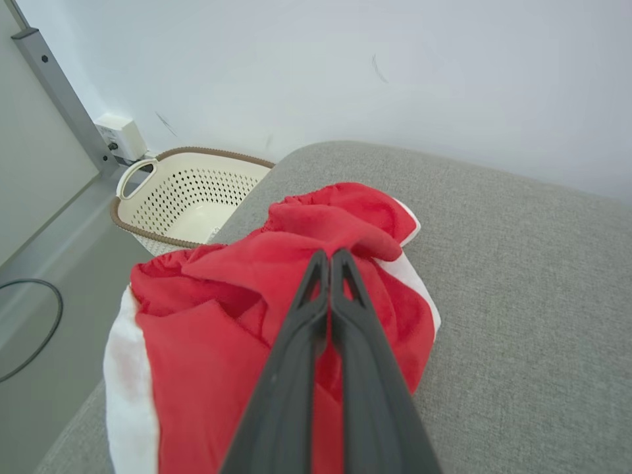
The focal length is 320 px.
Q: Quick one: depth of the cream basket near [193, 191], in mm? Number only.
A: 709
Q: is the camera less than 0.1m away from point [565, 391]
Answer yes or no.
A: no
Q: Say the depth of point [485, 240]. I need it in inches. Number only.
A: 8.9
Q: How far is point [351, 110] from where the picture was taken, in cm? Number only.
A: 45.4
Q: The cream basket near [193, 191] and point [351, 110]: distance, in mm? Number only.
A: 417
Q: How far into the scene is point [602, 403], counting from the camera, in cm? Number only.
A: 15.4
